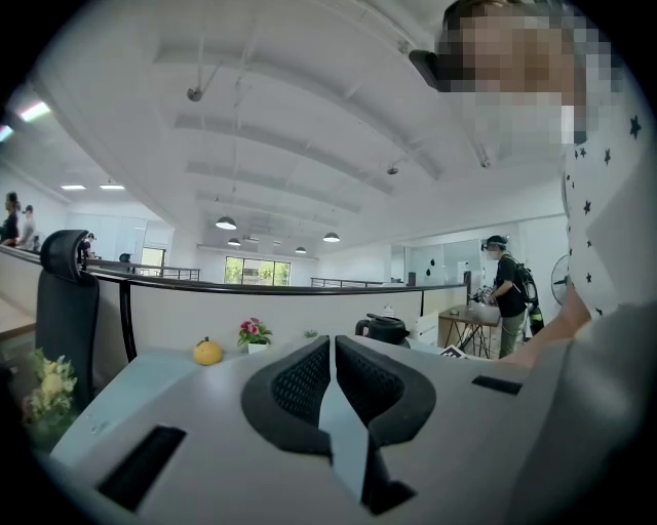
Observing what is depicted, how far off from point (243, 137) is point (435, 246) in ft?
19.537

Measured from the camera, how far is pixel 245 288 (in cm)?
56.2

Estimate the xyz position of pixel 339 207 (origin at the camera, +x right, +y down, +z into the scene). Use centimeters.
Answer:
(32.4, -169.7, 483.8)

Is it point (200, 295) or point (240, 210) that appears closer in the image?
point (200, 295)

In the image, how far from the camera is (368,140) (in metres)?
2.493

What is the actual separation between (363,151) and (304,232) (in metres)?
4.136

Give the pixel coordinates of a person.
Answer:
[508, 289]

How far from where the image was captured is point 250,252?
524.2 cm

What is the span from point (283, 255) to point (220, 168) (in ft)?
11.269

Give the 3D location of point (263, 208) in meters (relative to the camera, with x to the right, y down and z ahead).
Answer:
(-2.169, -1.702, 4.748)

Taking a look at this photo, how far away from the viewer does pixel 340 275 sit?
5683 mm

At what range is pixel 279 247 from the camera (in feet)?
19.253

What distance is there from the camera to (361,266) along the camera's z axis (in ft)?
16.992

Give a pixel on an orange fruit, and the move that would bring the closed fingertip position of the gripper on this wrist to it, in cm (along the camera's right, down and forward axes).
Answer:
[206,353], offset (-40.3, 24.9, 26.9)

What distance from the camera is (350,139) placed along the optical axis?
2521 millimetres

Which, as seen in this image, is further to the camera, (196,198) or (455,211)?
(196,198)

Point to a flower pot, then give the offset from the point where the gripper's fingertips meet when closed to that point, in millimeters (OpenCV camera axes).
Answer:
(253,335), offset (-272, 210, 366)

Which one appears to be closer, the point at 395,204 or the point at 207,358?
the point at 207,358

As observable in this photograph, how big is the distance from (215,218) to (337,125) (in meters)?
5.317

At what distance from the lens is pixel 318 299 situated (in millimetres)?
702
